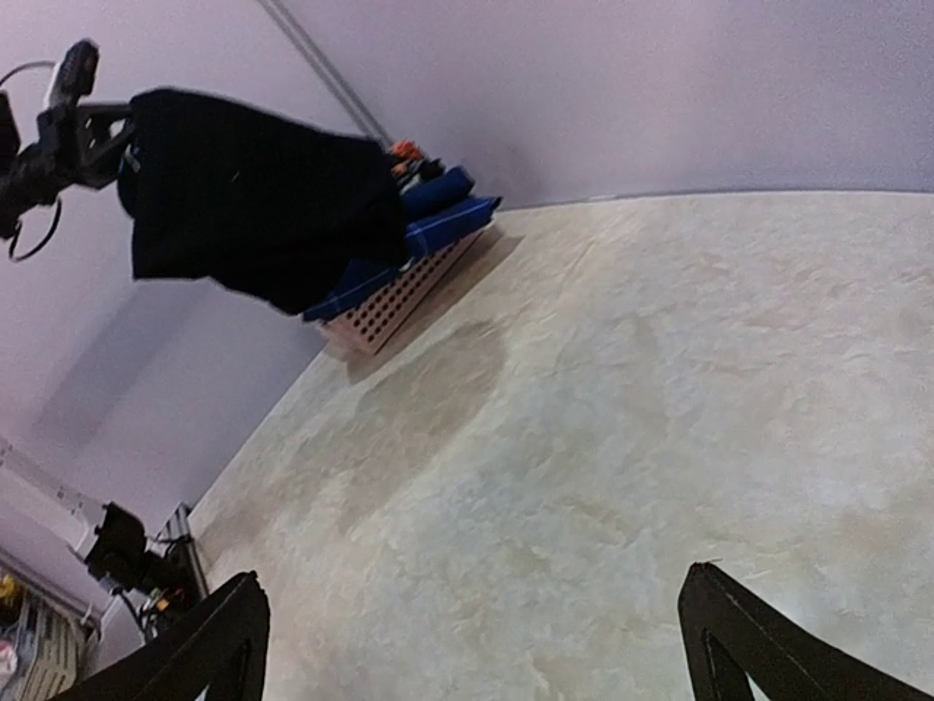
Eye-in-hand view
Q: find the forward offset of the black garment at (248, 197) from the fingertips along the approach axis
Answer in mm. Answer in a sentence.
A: The along-axis distance from the fingertips to the black garment at (248, 197) works out to 303 millimetres.
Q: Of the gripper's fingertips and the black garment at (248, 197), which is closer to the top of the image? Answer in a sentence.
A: The black garment at (248, 197) is nearer the top of the image than the gripper's fingertips.
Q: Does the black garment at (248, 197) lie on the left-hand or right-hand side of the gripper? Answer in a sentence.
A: With respect to the fingers, the black garment at (248, 197) is located on the left.
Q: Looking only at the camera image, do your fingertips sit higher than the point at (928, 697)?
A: Yes.
